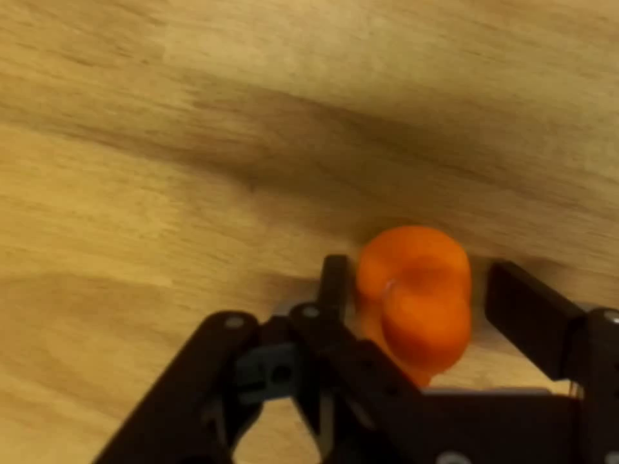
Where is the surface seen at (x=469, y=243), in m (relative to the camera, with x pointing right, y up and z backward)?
(0.054, -0.004, -0.158)

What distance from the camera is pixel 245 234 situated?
0.165m

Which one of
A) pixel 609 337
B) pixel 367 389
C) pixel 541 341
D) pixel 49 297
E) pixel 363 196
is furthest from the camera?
pixel 49 297

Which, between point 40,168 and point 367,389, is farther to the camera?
point 40,168

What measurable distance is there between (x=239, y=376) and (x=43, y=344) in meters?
0.119

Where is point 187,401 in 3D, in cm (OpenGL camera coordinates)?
(-2.3, -3.2, -9.1)

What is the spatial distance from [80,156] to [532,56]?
14.8cm

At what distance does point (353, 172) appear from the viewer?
15.5 cm

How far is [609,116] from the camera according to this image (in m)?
0.141

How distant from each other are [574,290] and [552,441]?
93 mm

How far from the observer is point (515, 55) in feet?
0.458

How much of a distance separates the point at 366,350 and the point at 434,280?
0.044 metres

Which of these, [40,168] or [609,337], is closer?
[609,337]

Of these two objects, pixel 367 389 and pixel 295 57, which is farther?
pixel 295 57

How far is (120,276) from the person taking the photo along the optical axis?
0.574 ft

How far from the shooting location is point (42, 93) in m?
0.158

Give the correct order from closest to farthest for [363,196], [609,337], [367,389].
[367,389] < [609,337] < [363,196]

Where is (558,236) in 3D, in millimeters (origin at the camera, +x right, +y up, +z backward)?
(83, -2, -154)

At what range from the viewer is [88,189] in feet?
0.547

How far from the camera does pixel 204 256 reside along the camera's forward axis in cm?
16.9

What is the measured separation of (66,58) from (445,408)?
0.151 meters

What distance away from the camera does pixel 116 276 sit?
0.175m

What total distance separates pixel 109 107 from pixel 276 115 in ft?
0.179
